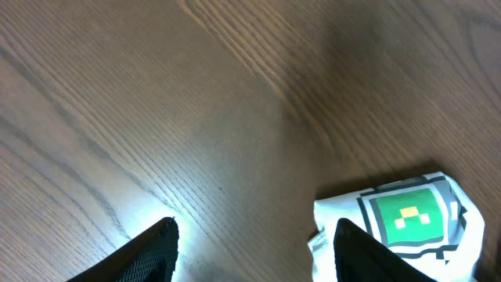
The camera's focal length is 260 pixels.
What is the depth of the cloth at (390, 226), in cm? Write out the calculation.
Physical span ≈ 17.9 cm
Opposite edges: (318, 227), (484, 226)
Span in pixels = √((484 − 318)² + (227 − 226)²) = 166 px
Depth = focal length × physical span ÷ span in pixels = 260 × 17.9 ÷ 166 = 28.0 cm
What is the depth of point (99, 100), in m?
0.306
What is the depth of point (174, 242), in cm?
9.6
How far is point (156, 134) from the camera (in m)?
0.308
